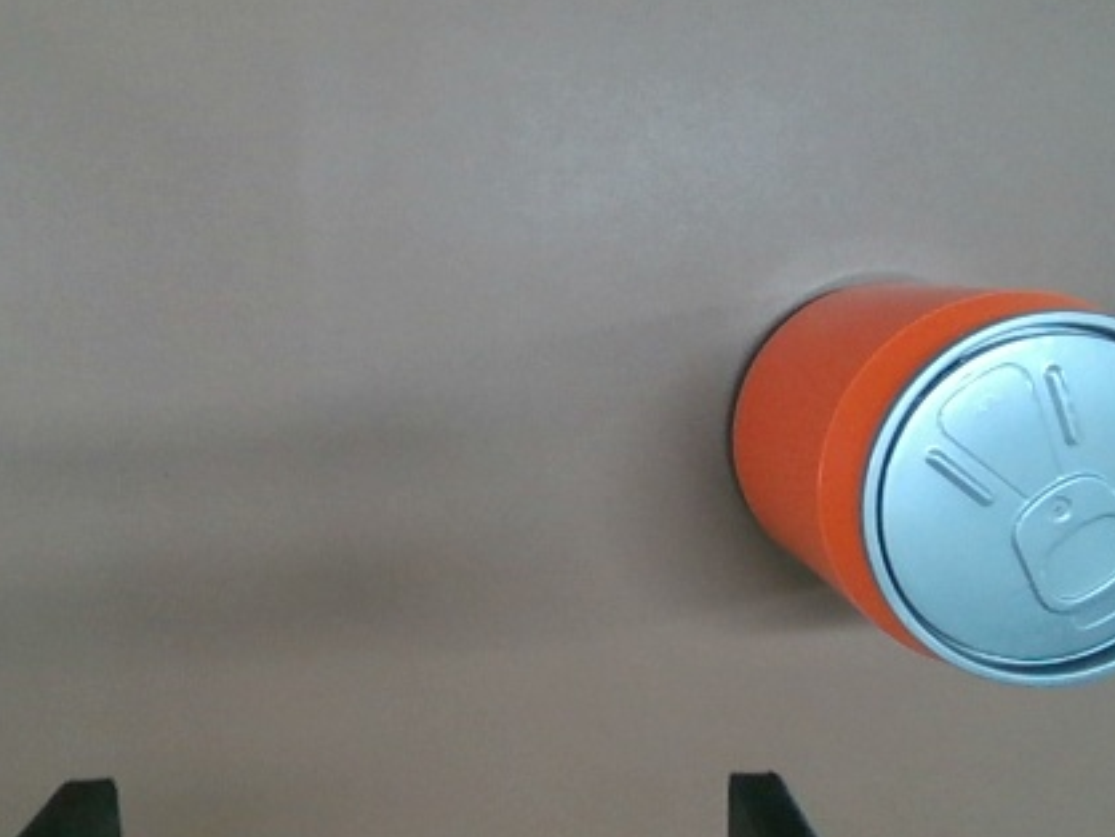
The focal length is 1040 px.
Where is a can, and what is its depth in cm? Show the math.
Location: (1001, 465)
Endpoints: (912, 647), (1058, 295)
Span in the image = √((1058 - 912)² + (647 - 295)²) = 381 px
True span ≈ 16.6 cm
Distance = focal length · true span / span in the image = 1040 · 16.6 / 381 = 45.3 cm
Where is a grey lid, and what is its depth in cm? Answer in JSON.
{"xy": [1054, 475], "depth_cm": 43.9}
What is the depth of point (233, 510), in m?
0.648
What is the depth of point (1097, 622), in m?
0.453
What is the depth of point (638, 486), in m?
0.647
